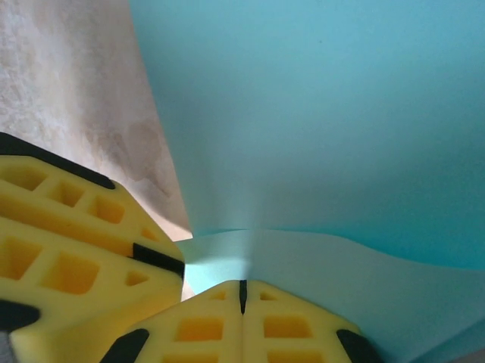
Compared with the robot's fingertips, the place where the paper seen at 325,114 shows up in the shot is higher.
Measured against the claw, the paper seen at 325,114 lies right.
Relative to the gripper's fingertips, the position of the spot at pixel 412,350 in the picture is lower.
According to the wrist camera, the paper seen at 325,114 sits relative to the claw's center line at 0.06 meters up.
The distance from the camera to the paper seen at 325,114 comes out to 0.06 meters.
